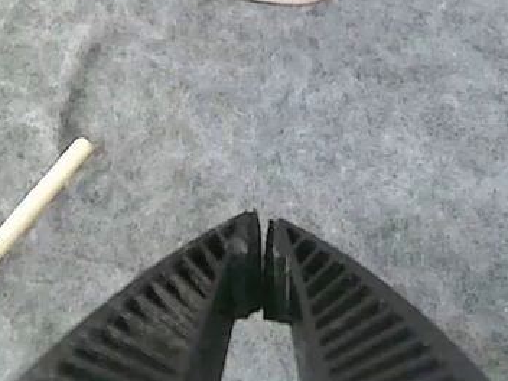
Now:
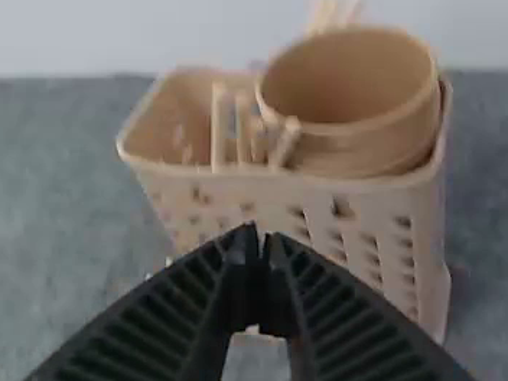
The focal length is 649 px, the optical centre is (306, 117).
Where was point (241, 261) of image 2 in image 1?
on the gripper
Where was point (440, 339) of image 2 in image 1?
out of view
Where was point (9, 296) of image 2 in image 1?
out of view
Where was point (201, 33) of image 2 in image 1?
out of view
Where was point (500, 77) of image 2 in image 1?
out of view
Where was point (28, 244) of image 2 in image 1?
out of view
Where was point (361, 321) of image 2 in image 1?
on the gripper
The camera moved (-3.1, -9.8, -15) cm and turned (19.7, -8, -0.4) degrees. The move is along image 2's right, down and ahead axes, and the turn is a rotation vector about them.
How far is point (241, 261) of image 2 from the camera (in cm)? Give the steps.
In image 1: it moves with the camera, so can't triangulate
Estimated depth ≈ 11.7 cm
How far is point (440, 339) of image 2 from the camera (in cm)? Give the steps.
In image 1: out of view, so can't triangulate
Estimated depth ≈ 37.2 cm
